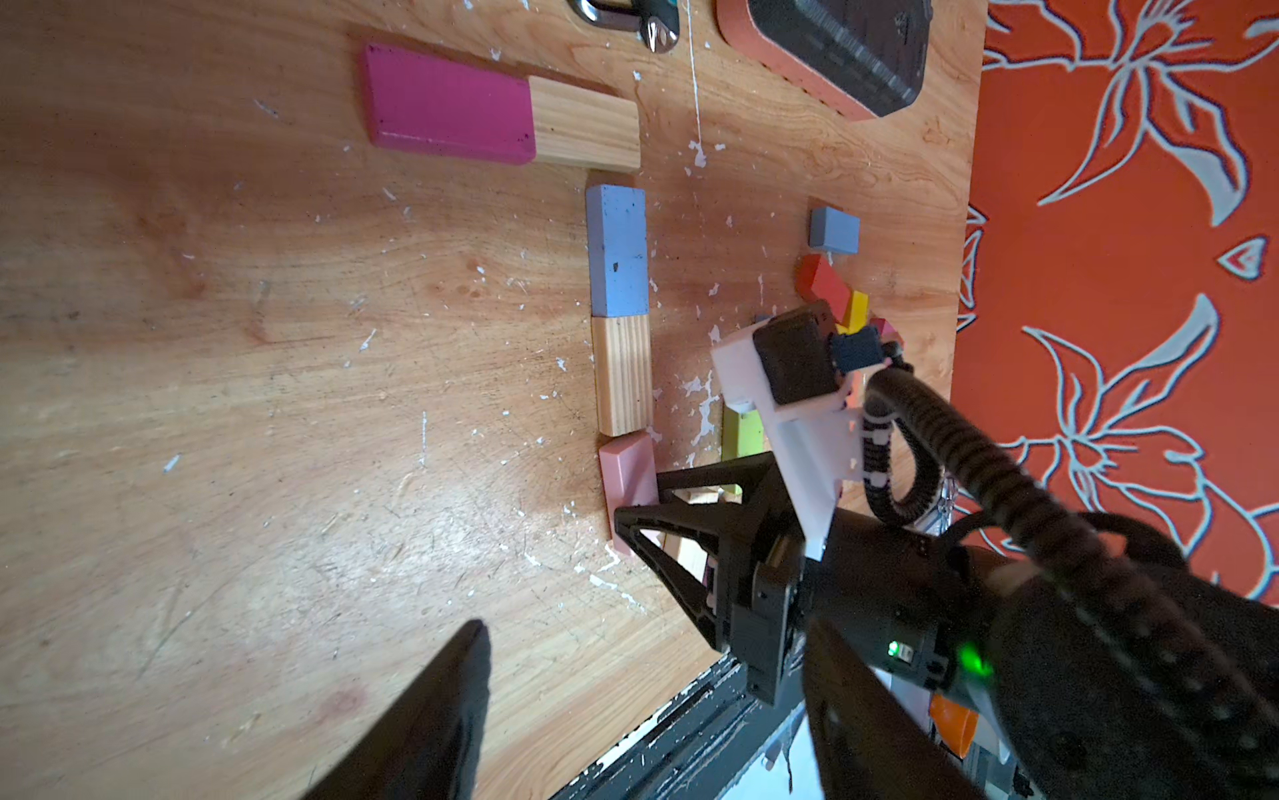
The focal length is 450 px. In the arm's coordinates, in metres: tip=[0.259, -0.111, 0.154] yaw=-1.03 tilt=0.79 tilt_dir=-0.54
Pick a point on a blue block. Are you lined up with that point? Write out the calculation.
Blue block: at (616, 249)
Where the gripper would land if it went straight down: (442, 481)
Error right in the image ~ 0.085 m
Error up in the image ~ 0.097 m
Image right, in the arm's axes = (cos(yaw), sin(yaw)) = (cos(-1.03), sin(-1.03)) = (0.515, -0.857)
Image up, in the arm's axes = (-sin(yaw), cos(yaw)) = (0.857, 0.515)
Move = error right * image right + error up * image up = 0.085 * (0.515, -0.857) + 0.097 * (0.857, 0.515) = (0.127, -0.023) m
Target = tip + move = (0.259, -0.111) + (0.127, -0.023) = (0.386, -0.134) m
Length of the move = sqrt(0.127**2 + (-0.023)**2) = 0.129 m
Lined up (within 0.02 m)? 0.129 >= 0.02, so no
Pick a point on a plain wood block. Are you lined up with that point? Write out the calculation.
Plain wood block: at (584, 125)
Where the gripper would land if it went straight down: (442, 481)
Error right in the image ~ 0.066 m
Error up in the image ~ 0.147 m
Image right, in the arm's axes = (cos(yaw), sin(yaw)) = (cos(-1.03), sin(-1.03)) = (0.515, -0.857)
Image up, in the arm's axes = (-sin(yaw), cos(yaw)) = (0.857, 0.515)
Move = error right * image right + error up * image up = 0.066 * (0.515, -0.857) + 0.147 * (0.857, 0.515) = (0.160, 0.019) m
Target = tip + move = (0.259, -0.111) + (0.160, 0.019) = (0.419, -0.092) m
Length of the move = sqrt(0.160**2 + 0.019**2) = 0.161 m
Lined up (within 0.02 m)? 0.161 >= 0.02, so no
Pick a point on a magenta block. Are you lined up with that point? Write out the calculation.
Magenta block: at (445, 105)
Where the gripper would land if it went straight down: (442, 481)
Error right in the image ~ 0.005 m
Error up in the image ~ 0.138 m
Image right, in the arm's axes = (cos(yaw), sin(yaw)) = (cos(-1.03), sin(-1.03)) = (0.515, -0.857)
Image up, in the arm's axes = (-sin(yaw), cos(yaw)) = (0.857, 0.515)
Move = error right * image right + error up * image up = 0.005 * (0.515, -0.857) + 0.138 * (0.857, 0.515) = (0.121, 0.067) m
Target = tip + move = (0.259, -0.111) + (0.121, 0.067) = (0.380, -0.044) m
Length of the move = sqrt(0.121**2 + 0.067**2) = 0.138 m
Lined up (within 0.02 m)? 0.138 >= 0.02, so no
